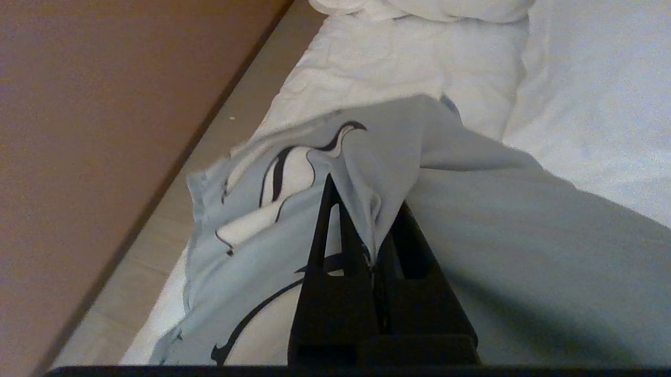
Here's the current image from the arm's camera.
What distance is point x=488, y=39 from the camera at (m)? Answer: 0.678
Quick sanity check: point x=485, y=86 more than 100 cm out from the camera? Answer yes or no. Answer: no
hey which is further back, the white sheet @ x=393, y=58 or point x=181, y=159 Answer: point x=181, y=159
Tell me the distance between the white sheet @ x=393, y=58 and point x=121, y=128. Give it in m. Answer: 0.989
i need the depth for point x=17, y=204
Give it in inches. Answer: 37.7
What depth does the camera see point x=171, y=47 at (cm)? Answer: 128.4
